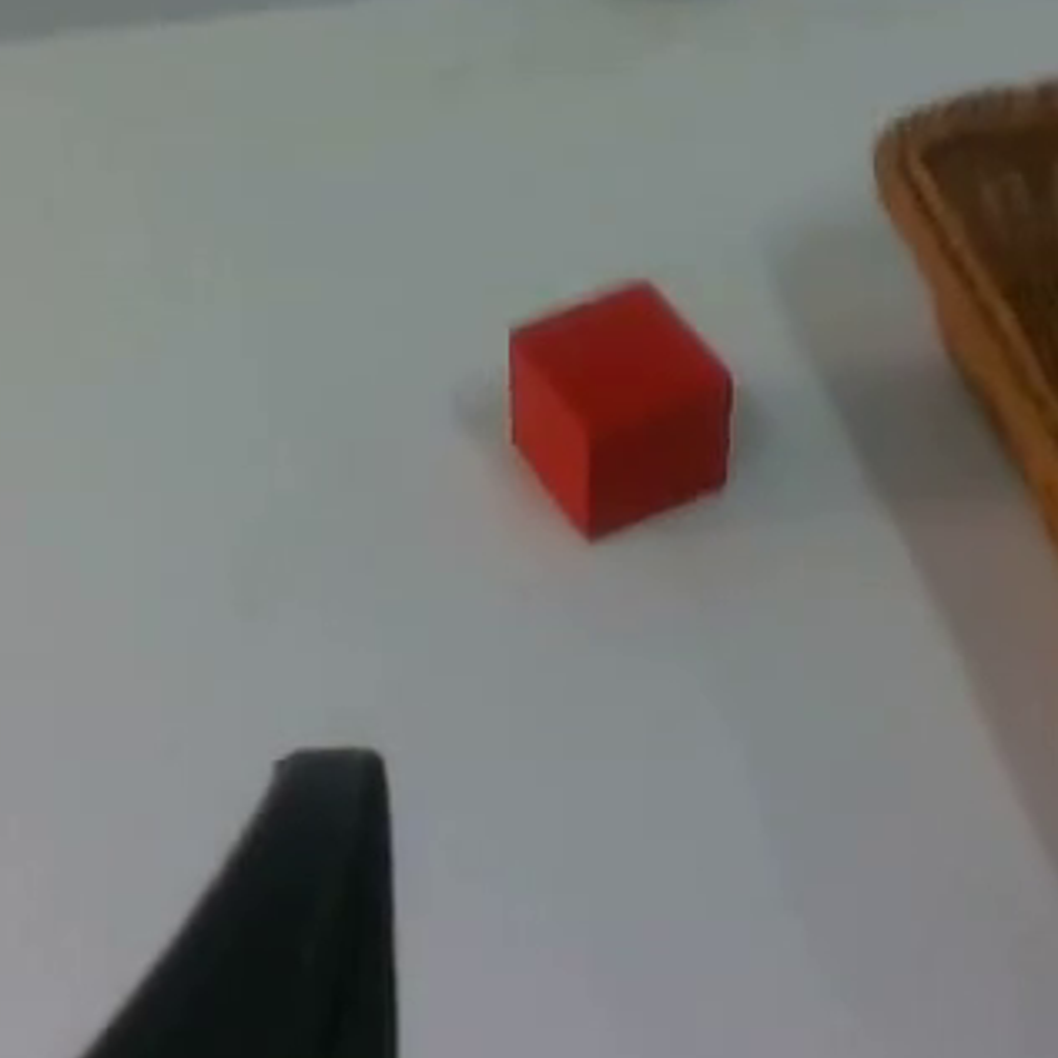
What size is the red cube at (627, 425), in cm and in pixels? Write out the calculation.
Physical span ≈ 6.5 cm
Endpoints: (580, 304), (662, 513)
Span in pixels = √((662 - 580)² + (513 - 304)²) = 225 px
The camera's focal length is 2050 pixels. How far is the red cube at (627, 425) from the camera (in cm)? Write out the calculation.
Distance from the camera = focal length · physical span / span in pixels = 2050 · 6.5 / 225 = 59.2 cm
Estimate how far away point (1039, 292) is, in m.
0.65
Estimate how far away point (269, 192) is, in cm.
72.7
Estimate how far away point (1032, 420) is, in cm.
53.7
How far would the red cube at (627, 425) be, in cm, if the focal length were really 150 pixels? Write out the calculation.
Distance from the camera = focal length · physical span / span in pixels = 150 · 6.5 / 225 = 4.3 cm
